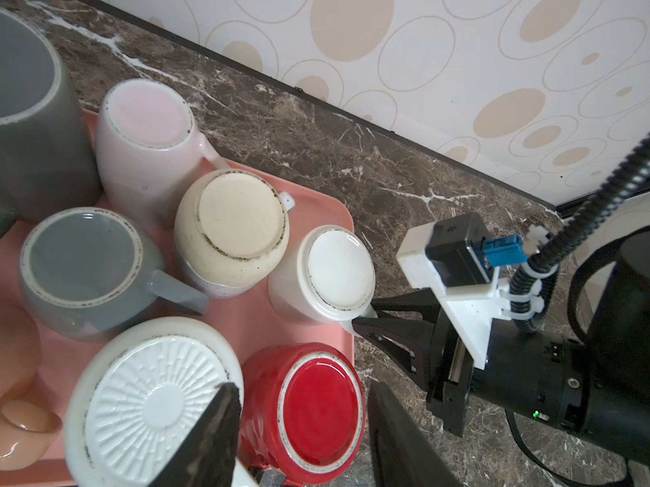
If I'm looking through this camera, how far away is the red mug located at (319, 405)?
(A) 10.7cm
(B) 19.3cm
B
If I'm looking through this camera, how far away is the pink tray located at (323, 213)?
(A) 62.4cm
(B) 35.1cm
B
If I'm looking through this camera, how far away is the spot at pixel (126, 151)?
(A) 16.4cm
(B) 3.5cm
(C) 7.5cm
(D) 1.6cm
A
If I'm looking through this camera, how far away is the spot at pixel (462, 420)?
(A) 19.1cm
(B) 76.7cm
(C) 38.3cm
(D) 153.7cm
A
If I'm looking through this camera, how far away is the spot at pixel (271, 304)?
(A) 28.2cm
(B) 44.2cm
A
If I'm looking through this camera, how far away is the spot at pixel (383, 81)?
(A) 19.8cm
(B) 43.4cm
B
